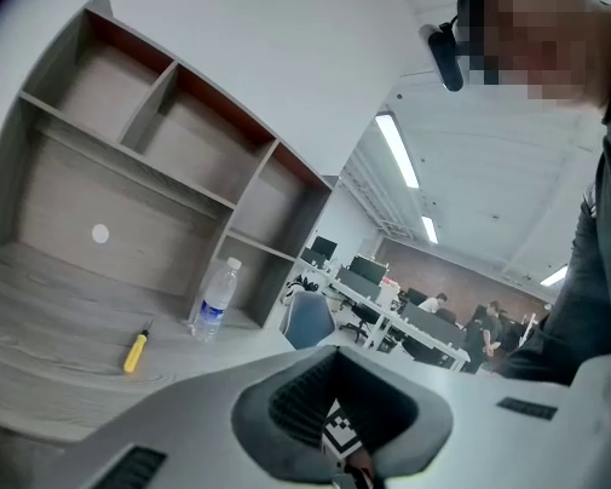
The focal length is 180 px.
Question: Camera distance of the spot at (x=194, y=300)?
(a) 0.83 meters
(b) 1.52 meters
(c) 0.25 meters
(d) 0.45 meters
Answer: d

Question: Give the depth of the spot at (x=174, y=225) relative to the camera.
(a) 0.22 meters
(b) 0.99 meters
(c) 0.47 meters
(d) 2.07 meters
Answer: c

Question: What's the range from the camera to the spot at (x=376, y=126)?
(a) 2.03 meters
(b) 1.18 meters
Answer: a

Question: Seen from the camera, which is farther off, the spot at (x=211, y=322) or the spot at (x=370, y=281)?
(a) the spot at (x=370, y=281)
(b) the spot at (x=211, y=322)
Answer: a

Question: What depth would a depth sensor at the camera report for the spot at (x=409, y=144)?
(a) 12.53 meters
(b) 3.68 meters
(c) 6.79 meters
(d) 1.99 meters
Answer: d

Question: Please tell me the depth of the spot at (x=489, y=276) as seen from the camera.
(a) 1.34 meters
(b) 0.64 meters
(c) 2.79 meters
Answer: c

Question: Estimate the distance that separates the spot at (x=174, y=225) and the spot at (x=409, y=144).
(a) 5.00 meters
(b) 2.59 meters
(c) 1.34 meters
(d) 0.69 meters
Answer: b

